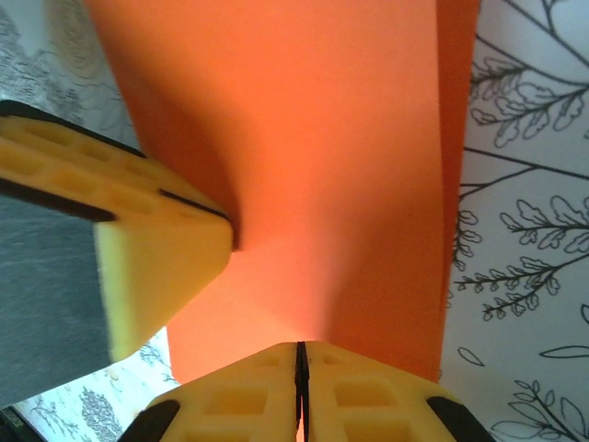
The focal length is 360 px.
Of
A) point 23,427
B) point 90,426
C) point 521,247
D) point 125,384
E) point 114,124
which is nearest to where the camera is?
point 521,247

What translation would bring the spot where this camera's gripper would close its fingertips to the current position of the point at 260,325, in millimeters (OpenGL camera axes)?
(-12, 3, -17)

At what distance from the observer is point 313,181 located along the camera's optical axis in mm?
86

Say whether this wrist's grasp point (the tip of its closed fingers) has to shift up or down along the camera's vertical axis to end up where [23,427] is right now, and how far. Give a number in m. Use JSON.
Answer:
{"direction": "down", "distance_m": 0.160}

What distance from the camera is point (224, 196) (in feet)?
0.339

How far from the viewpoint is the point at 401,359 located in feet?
0.285

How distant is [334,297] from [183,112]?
0.066 meters

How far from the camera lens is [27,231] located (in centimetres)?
6.4

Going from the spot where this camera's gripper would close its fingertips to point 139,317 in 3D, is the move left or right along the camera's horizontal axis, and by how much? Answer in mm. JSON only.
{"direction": "left", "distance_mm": 36}

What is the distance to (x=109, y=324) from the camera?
0.251ft

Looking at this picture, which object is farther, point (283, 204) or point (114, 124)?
point (114, 124)

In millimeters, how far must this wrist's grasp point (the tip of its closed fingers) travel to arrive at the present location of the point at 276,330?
16

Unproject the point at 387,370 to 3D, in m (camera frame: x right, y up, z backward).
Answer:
(0.018, -0.030, -0.072)

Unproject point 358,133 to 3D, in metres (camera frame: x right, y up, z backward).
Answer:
(0.013, 0.018, -0.076)

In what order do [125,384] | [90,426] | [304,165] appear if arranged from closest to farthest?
1. [304,165]
2. [125,384]
3. [90,426]

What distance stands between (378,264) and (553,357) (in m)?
0.038

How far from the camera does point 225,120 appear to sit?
0.313ft

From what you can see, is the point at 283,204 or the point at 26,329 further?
the point at 283,204

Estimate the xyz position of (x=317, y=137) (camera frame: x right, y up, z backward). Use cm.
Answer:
(0.5, 1.9, -8.2)

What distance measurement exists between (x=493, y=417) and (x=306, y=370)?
0.143 ft

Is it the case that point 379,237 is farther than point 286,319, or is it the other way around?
point 286,319

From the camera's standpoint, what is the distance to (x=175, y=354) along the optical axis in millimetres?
143

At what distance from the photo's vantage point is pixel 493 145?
6.4 cm

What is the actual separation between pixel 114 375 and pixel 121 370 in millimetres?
11

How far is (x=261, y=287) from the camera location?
0.346 feet

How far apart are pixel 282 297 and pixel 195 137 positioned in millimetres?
52
